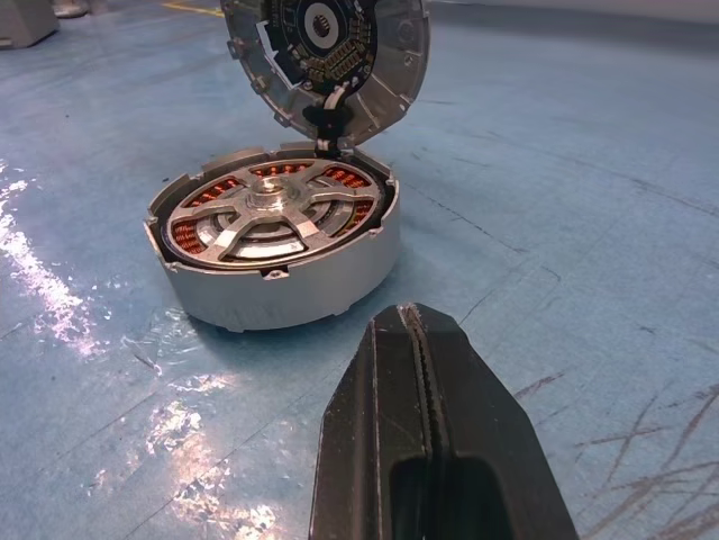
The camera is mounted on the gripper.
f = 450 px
Q: How far is point column 211, row 150 to point column 251, row 191? [inches] Just the number.
A: 5.5
Q: Distance from camera to point column 251, row 191: does it exceed 9.4 inches? Reply YES or NO.
A: NO.
Q: Need depth of point column 455, row 95 from the camera. [inches] Just the number.
A: 13.7
Q: Would you say point column 211, row 150 or point column 216, row 510 is farther from the camera?
A: point column 211, row 150
Q: Which one is more in the foreground, point column 576, row 268 or point column 484, row 185?
A: point column 576, row 268
